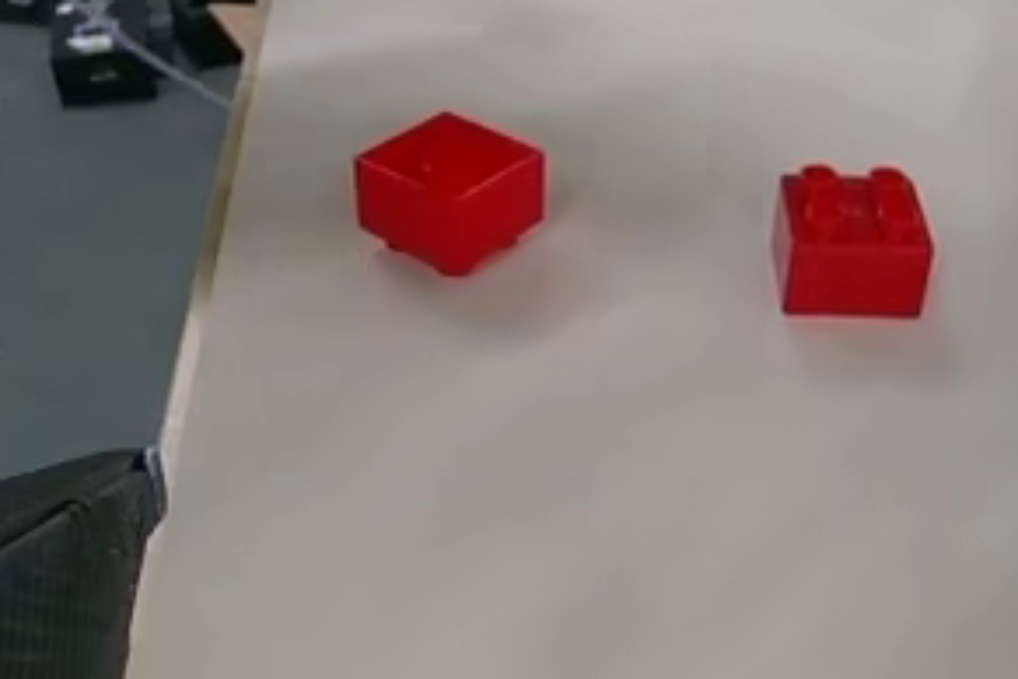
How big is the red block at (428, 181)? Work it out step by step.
True size ≈ 4.2 cm
Edges: (365, 152), (530, 229)
Size in pixels = sqrt((530 - 365)^2 + (229 - 152)^2) = 182 px
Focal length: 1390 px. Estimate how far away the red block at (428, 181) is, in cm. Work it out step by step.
Distance = focal length * true size / size in pixels = 1390 * 4.2 / 182 = 32.1 cm
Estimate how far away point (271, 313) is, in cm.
30.7
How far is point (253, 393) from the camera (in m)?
0.285
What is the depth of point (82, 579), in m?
0.085
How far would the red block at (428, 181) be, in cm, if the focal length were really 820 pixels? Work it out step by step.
Distance = focal length * true size / size in pixels = 820 * 4.2 / 182 = 18.9 cm
